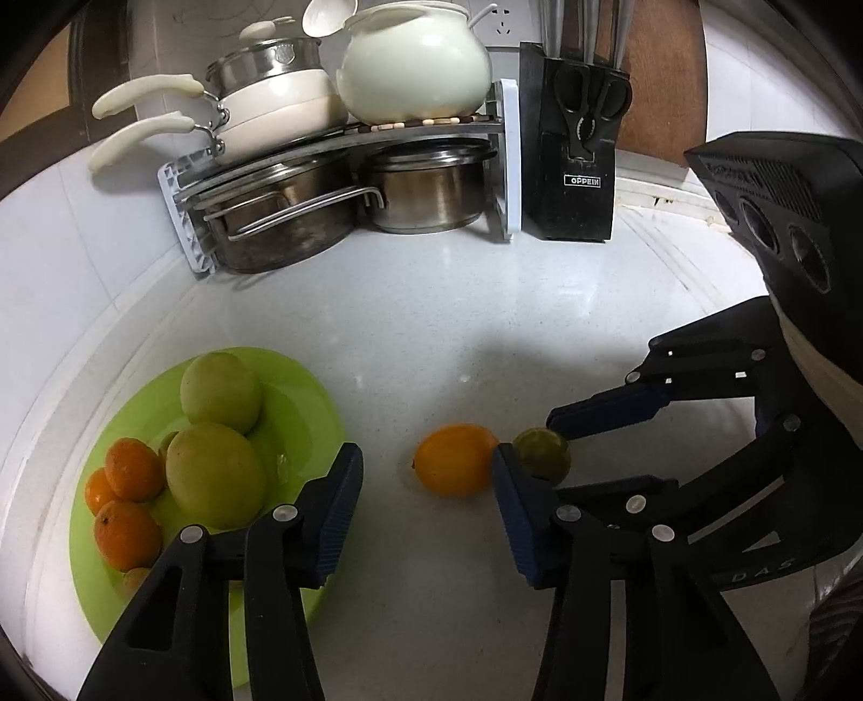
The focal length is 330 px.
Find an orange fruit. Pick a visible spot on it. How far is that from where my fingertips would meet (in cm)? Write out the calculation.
Where the fingertips would meet: pixel (427, 451), depth: about 13.1 cm
Orange fruit: pixel (453, 458), depth: about 12.8 cm
Forward = object depth - fingertip depth = 12.8 - 13.1 = -0.3 cm
Right of the fingertips: about 1.0 cm
Down from the fingertips: about 0.2 cm
Distance = sqrt(forward^2 + right^2 + down^2) = sqrt((-0.3)^2 + 1.0^2 + 0.2^2) = 1.1 cm
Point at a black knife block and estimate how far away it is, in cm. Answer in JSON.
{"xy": [567, 196], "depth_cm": 28.8}
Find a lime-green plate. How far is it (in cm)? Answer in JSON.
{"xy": [298, 434], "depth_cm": 15.9}
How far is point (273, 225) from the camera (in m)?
0.257
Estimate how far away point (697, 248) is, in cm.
31.6
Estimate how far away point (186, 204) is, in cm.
28.8
